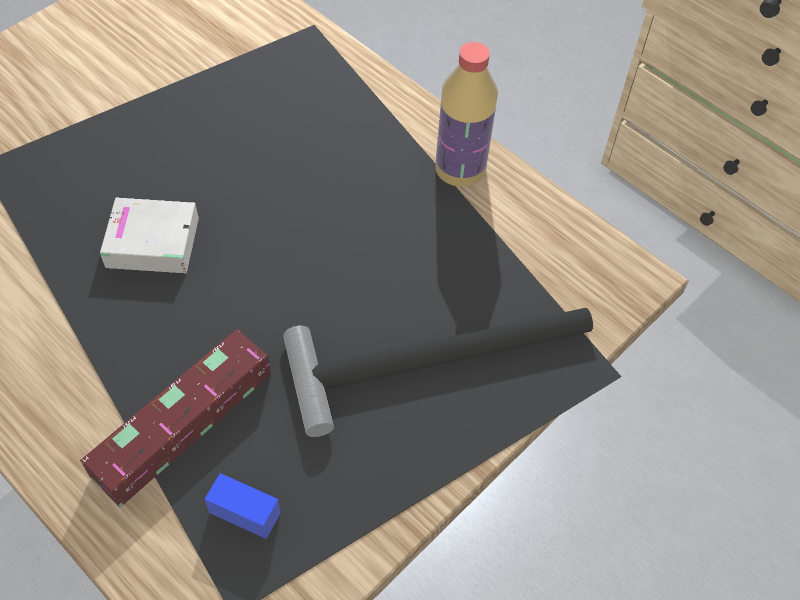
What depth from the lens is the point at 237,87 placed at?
119.1 centimetres

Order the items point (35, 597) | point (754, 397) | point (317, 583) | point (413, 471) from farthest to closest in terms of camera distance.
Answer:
point (754, 397)
point (35, 597)
point (413, 471)
point (317, 583)

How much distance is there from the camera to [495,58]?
2321 millimetres

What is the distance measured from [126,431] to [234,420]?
0.339ft

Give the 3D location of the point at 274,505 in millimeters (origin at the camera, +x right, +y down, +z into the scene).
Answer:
(-110, 181, 870)

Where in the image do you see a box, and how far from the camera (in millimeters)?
[176,417], 907 millimeters

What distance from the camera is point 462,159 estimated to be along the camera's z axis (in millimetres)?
1079

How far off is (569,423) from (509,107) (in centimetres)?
78.9

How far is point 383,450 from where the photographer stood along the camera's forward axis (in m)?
0.938

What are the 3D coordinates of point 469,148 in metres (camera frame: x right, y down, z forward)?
(0.075, -0.163, 1.064)

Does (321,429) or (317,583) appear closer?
(317,583)

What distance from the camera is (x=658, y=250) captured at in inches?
79.84

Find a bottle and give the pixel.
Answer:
(466, 118)

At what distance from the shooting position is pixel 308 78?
1.203 meters

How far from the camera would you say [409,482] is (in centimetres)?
92.1

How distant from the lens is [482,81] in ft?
3.290

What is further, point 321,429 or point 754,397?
point 754,397

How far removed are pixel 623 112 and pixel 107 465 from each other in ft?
4.703

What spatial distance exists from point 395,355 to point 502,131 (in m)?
1.322
